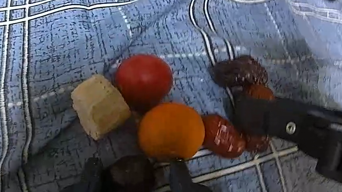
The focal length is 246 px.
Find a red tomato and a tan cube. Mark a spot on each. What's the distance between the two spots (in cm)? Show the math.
Red tomato: at (143, 80), depth: about 13.0 cm
Tan cube: at (98, 106), depth: about 11.6 cm
Difference across the image: about 2.5 cm
Depth difference = 13.0 - 11.6 = 1.4 cm
Total distance = sqrt(difference across the image^2 + depth difference^2) = sqrt(2.5^2 + 1.4^2) = 2.9 cm
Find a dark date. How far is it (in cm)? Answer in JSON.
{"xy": [128, 177], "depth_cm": 10.9}
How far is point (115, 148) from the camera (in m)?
0.132
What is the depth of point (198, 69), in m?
0.165
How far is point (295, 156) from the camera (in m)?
0.147
